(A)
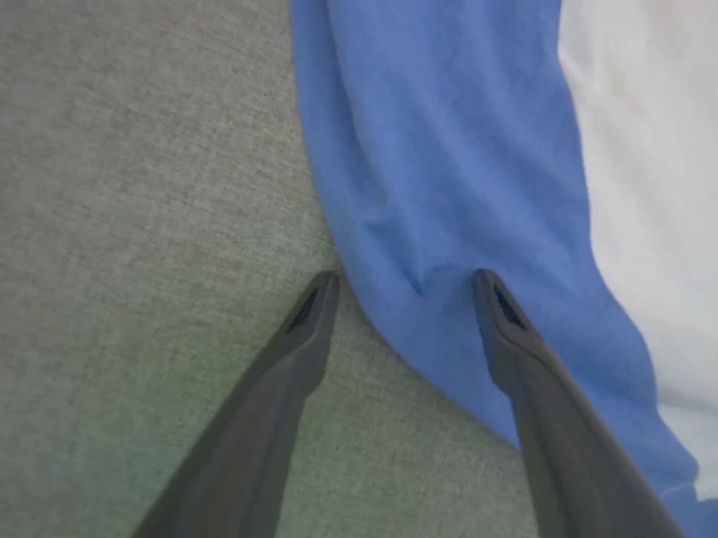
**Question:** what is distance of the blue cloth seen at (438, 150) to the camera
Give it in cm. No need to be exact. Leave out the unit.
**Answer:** 10

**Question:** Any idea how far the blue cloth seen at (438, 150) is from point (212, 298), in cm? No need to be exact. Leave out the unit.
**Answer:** 8

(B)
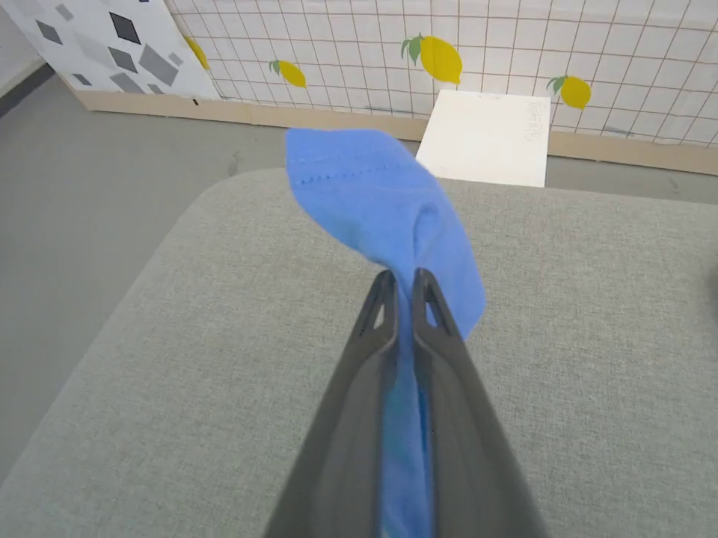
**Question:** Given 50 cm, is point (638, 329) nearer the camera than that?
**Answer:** Yes.

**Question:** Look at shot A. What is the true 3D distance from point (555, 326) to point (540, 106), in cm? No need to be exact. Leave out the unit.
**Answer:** 7

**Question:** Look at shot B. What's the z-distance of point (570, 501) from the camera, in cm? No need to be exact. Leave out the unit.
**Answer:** 16

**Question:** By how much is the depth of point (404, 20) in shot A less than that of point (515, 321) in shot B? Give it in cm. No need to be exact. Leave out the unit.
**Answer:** 11

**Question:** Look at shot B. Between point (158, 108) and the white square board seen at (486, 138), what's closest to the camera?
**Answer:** white square board seen at (486, 138)

